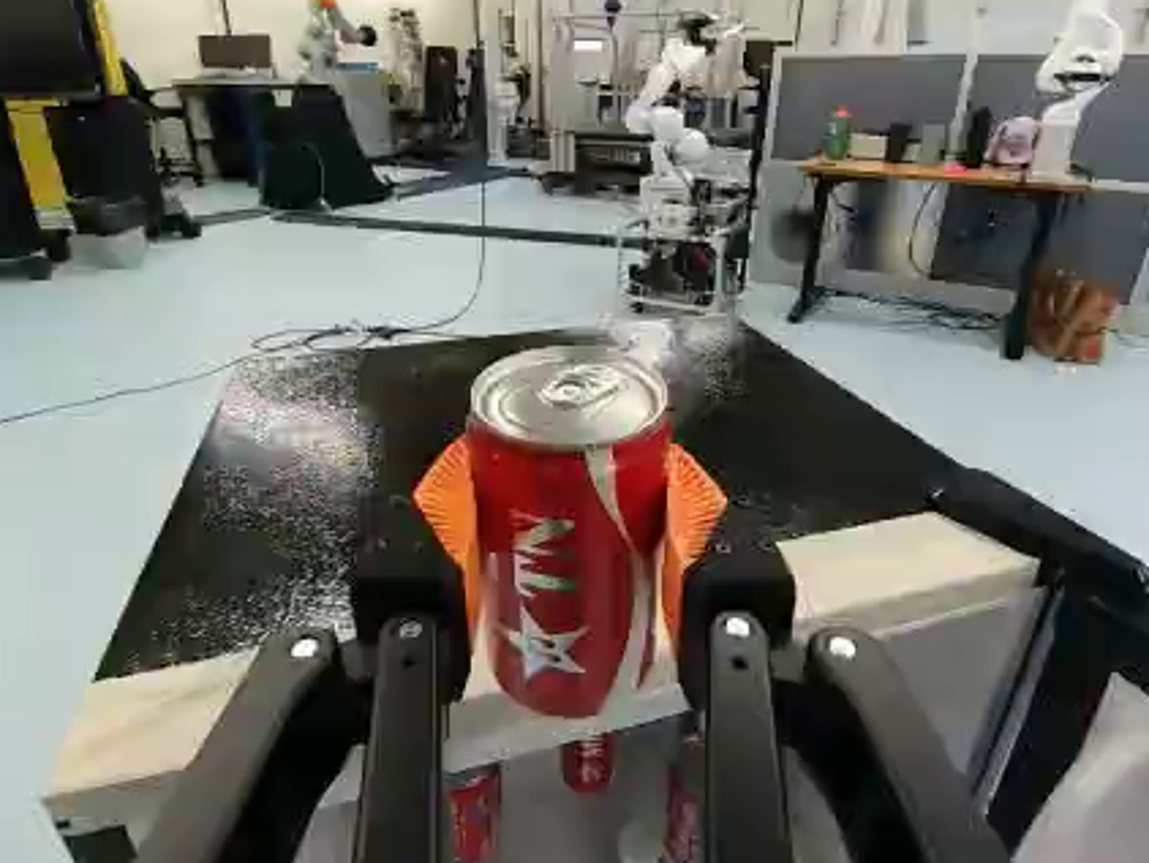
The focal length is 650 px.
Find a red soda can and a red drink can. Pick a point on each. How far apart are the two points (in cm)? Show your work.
Red soda can: pixel (567, 423), depth: about 17.0 cm
Red drink can: pixel (477, 799), depth: about 54.0 cm
Difference in the image plane: about 35.4 cm
Depth difference = 54.0 - 17.0 = 37.0 cm
Total distance = sqrt(difference in the image plane^2 + depth difference^2) = sqrt(35.4^2 + 37.0^2) = 51.2 cm
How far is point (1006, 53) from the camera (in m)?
2.816
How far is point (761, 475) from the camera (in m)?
0.406
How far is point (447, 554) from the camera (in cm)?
14.7
